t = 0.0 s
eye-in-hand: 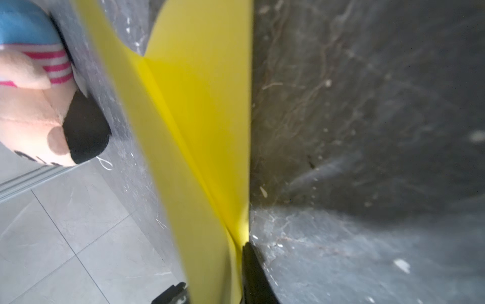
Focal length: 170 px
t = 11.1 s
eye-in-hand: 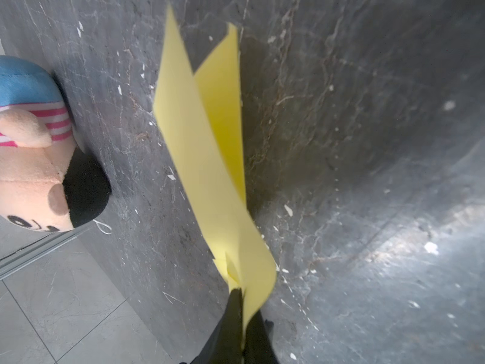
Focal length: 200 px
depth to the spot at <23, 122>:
0.18 m
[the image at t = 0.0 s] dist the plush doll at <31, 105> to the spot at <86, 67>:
0.06 m
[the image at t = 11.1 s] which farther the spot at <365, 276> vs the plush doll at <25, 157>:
the plush doll at <25, 157>
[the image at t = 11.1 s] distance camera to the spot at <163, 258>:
0.26 m
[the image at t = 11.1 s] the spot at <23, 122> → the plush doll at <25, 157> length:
0.04 m
